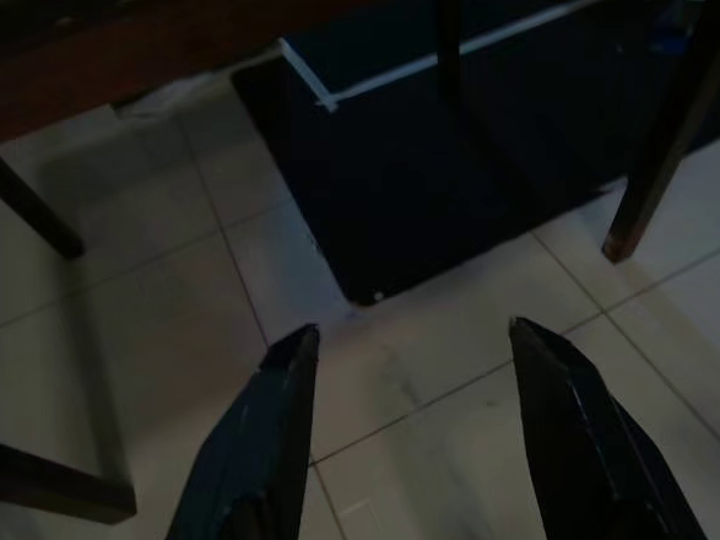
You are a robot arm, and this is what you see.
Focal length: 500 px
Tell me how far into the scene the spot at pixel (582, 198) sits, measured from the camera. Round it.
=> ~103 centimetres
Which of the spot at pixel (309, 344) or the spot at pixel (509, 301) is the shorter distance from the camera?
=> the spot at pixel (309, 344)
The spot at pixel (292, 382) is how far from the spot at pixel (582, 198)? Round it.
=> ~107 centimetres
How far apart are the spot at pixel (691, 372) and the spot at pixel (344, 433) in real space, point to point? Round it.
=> ~58 centimetres
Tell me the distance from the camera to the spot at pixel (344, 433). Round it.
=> ~84 centimetres
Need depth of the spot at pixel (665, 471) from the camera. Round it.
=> ~7 centimetres
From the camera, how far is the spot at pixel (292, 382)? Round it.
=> ~9 centimetres
